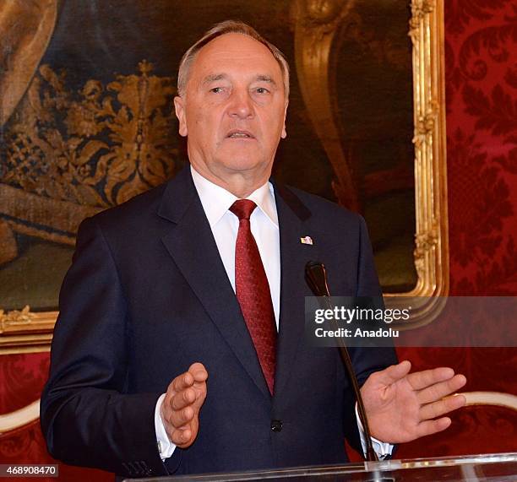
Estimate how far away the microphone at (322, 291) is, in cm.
327.3
